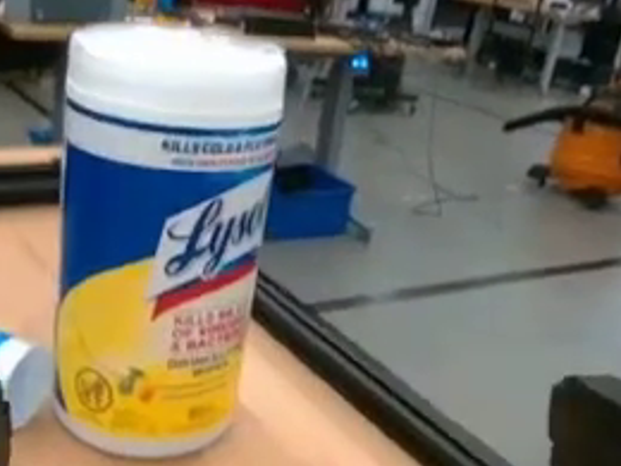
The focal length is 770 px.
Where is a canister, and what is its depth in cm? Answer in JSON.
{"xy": [165, 242], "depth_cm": 35.4}
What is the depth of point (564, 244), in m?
3.200
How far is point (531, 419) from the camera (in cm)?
195.2
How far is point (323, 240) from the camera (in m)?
2.937
